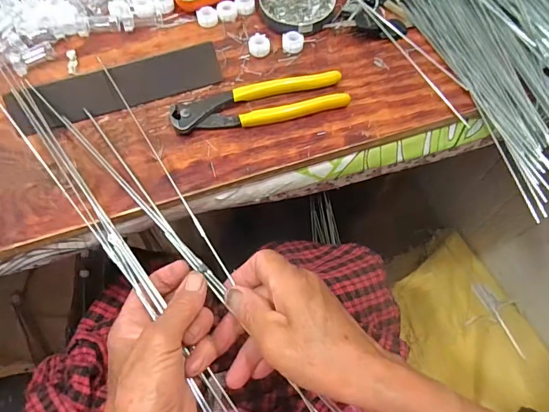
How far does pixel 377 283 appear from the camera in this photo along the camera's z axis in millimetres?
500

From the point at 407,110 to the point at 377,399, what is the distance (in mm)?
264

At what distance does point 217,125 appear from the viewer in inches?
15.09

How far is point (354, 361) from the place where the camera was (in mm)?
260

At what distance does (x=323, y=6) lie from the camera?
0.45 m

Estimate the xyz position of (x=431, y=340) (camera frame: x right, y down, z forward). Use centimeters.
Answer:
(32.0, 27.4, 84.7)

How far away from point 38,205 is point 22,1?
0.24m

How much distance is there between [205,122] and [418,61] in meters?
0.23

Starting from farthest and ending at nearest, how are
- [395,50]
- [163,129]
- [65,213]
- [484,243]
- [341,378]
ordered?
1. [484,243]
2. [395,50]
3. [163,129]
4. [65,213]
5. [341,378]

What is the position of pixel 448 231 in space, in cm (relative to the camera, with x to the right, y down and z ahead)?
(44.7, 6.6, 106.8)

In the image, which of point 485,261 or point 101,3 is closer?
point 101,3

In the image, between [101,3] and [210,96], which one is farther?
[101,3]

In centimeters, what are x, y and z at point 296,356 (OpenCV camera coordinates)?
(1.4, 9.6, 26.4)

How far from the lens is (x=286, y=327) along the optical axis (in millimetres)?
274

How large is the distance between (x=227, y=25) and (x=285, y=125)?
0.472 ft

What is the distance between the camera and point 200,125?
0.38 m

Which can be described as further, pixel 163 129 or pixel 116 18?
pixel 116 18

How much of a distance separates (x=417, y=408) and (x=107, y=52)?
419 mm

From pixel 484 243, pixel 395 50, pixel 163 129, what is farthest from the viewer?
pixel 484 243

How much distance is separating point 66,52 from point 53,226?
192 millimetres

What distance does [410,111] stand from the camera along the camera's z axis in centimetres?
39.9

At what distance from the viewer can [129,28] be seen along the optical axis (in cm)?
43.3

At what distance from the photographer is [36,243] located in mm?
341
